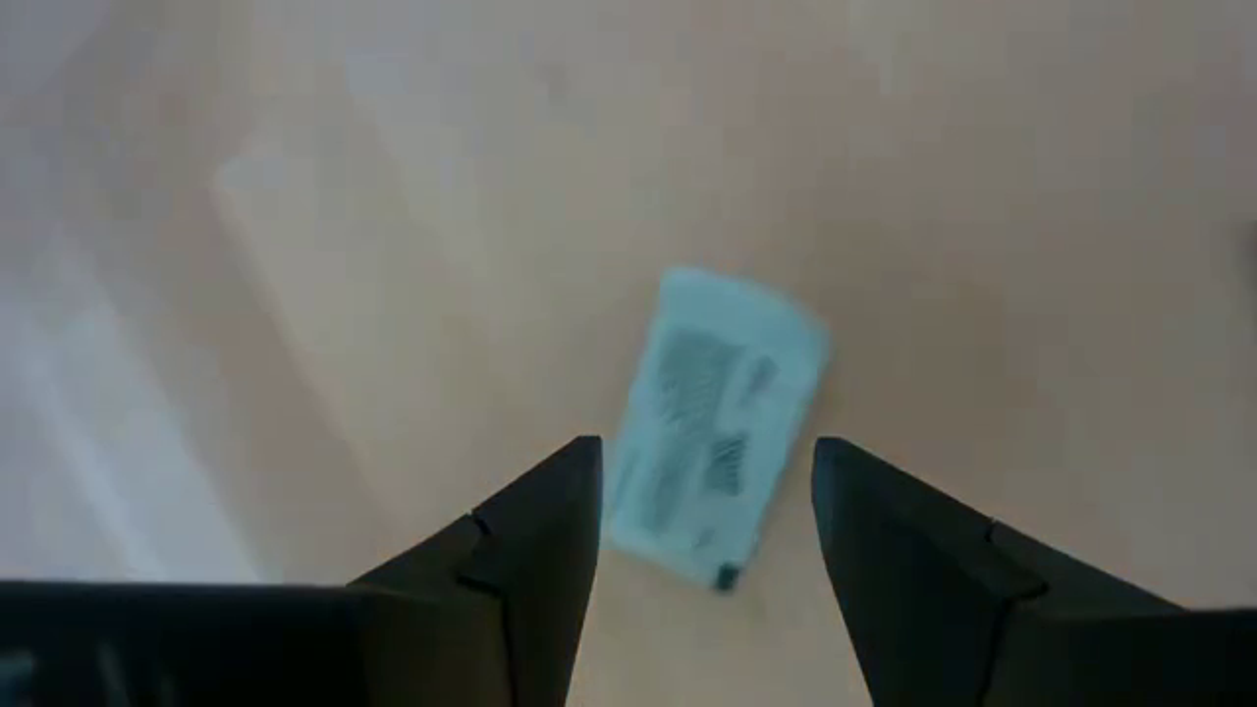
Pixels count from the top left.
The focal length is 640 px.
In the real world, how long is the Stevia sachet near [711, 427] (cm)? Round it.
I'd say 6 cm.
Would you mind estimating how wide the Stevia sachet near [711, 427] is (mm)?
About 35 mm across.
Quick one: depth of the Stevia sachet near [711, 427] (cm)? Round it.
Approximately 13 cm.
